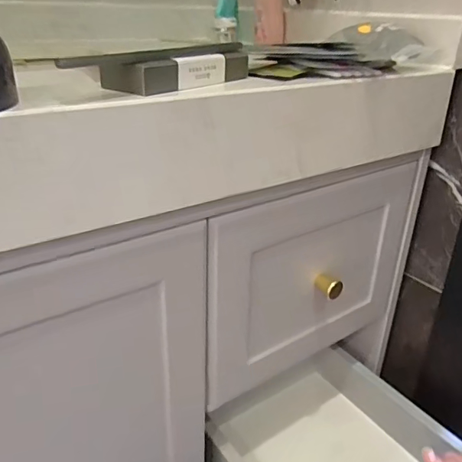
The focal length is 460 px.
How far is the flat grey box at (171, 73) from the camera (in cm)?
36.3
